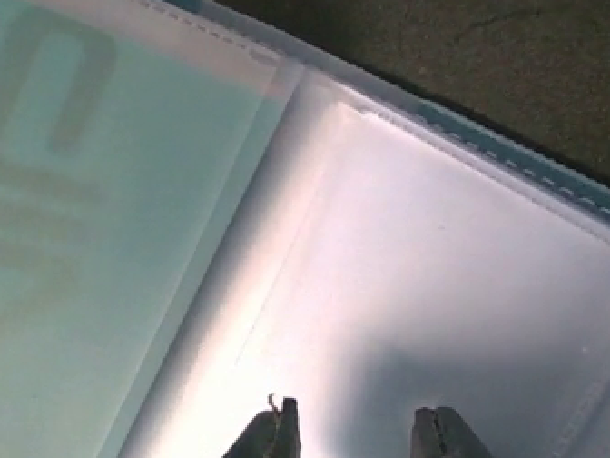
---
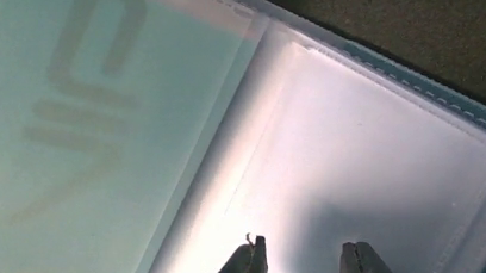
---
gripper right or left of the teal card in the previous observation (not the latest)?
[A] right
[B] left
A
